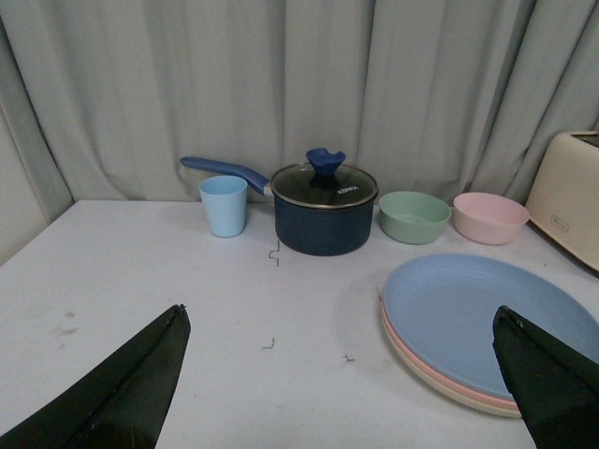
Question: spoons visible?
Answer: no

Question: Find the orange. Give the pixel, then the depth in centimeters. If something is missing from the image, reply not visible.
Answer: not visible

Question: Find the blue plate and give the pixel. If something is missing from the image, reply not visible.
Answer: (487, 313)

